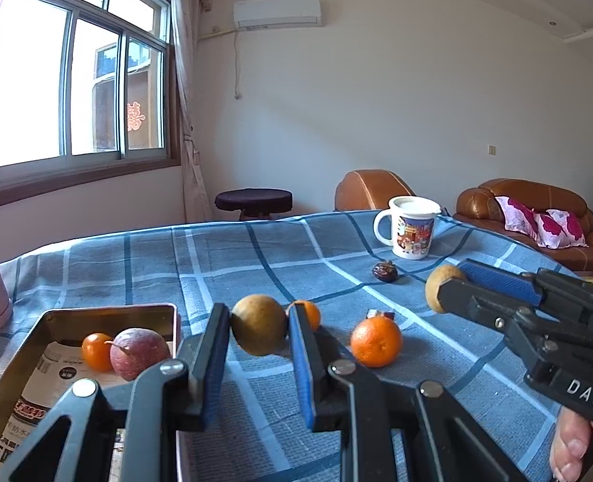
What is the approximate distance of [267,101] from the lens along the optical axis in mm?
2369

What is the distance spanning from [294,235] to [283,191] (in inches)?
71.67

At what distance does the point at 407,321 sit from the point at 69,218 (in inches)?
56.79

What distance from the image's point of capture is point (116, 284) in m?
0.347

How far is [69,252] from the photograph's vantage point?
351 millimetres

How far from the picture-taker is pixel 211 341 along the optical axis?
0.089 meters

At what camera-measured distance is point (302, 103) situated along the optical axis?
2.361 meters

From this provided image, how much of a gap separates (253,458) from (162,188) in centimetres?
218.6

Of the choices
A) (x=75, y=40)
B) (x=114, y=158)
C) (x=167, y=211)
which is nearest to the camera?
(x=75, y=40)

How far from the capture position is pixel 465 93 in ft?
7.217

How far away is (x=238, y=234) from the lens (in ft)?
1.565

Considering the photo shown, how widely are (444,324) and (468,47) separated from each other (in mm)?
3097

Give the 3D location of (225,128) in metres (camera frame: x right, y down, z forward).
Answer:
(-0.628, -1.031, 2.455)

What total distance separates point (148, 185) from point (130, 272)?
1.705 meters

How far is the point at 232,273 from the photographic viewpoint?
0.412 meters

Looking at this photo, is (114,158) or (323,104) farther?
(323,104)

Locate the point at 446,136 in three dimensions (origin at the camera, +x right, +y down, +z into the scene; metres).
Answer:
(1.434, -0.956, 2.342)

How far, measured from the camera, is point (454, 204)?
2527 mm

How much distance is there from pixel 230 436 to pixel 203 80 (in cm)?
282.5

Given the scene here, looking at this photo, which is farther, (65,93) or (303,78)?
(303,78)

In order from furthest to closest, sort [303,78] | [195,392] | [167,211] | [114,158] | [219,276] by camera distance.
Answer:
1. [303,78]
2. [167,211]
3. [114,158]
4. [219,276]
5. [195,392]

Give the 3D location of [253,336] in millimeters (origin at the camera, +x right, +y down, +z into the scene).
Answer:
(-17, 38, 111)
